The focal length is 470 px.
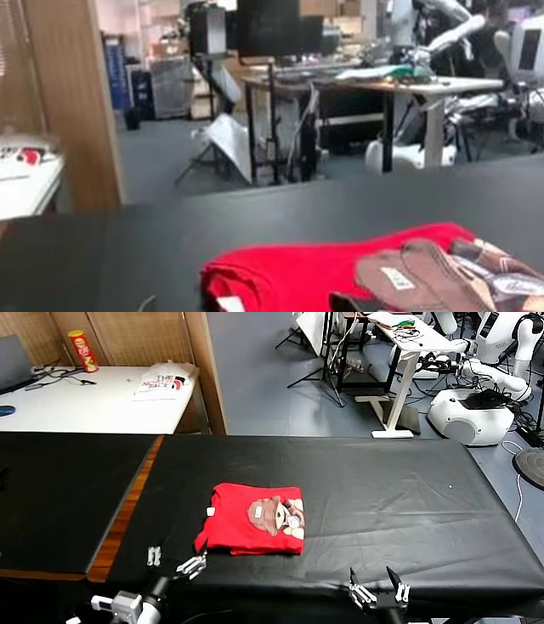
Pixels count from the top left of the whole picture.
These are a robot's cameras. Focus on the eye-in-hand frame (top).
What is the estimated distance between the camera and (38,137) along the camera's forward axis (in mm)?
1129

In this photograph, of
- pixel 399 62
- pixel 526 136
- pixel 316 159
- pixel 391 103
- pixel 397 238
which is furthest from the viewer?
pixel 316 159

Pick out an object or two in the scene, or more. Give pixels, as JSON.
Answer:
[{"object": "shirt", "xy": [440, 308]}]

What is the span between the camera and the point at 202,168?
3.87 meters

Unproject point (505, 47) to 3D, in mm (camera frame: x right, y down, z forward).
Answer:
(1033, -477, 2237)

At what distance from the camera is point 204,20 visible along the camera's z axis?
10.172 ft

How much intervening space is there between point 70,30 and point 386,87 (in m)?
1.24

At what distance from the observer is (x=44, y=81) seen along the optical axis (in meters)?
1.31

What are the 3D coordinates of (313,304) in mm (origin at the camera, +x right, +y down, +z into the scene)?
(34, 121, 378)

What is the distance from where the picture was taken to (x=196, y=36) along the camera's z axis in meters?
3.18

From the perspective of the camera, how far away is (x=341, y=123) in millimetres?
4241

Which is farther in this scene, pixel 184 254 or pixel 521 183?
pixel 521 183

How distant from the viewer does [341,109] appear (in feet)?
14.07

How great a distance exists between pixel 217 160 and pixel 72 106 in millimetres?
2580

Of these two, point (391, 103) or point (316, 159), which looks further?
point (316, 159)

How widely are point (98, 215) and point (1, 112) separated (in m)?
0.88

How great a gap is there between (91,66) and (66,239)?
578 mm

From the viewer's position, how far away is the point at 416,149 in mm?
3058
